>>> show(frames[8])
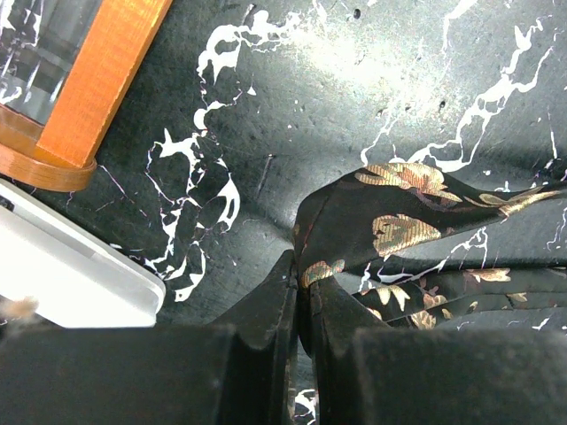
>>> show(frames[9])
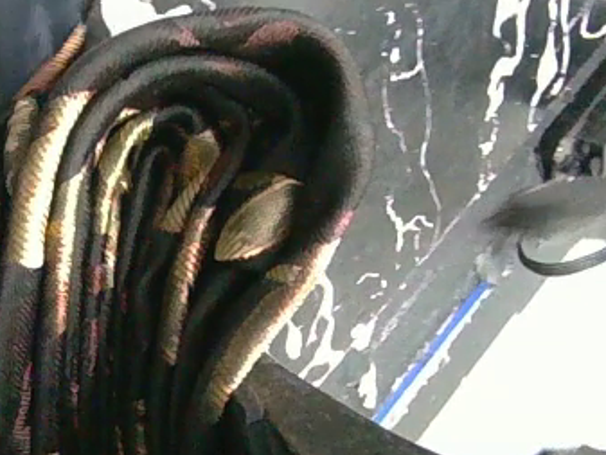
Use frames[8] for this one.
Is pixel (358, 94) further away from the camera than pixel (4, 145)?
Yes
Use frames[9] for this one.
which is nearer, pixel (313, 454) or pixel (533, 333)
Pixel (313, 454)
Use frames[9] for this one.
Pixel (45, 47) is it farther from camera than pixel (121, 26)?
No
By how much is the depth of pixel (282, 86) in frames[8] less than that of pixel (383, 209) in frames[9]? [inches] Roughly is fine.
4 inches
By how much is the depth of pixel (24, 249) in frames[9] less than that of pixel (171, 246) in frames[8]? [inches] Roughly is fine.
5 inches
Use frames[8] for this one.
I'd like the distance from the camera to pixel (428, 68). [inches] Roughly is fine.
7 inches
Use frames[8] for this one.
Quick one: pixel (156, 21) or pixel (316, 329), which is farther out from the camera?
Pixel (156, 21)
